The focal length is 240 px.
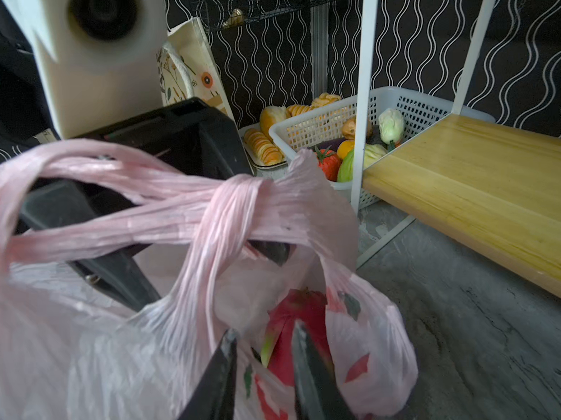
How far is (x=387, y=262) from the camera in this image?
0.385m

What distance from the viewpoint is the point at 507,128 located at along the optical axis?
308 millimetres

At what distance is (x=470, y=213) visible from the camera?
8.71 inches

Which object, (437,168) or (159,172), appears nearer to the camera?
(159,172)

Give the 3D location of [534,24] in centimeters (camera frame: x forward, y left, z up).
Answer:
(38.4, -38.1, 26.3)

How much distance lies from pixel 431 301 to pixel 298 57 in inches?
27.86

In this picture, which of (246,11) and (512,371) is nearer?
(512,371)

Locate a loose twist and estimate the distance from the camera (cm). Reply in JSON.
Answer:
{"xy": [238, 189], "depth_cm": 9.3}

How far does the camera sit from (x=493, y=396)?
265 millimetres

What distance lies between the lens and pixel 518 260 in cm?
18.6

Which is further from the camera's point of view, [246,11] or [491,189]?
[246,11]

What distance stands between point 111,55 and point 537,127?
0.595m

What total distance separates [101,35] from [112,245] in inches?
2.73

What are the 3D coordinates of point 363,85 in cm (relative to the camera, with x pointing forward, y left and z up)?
(21.4, -7.2, 10.3)

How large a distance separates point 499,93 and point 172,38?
582 mm

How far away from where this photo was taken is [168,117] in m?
0.128

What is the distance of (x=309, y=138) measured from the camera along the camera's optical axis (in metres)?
0.578

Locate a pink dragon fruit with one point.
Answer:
(301, 311)

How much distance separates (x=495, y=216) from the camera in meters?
0.216
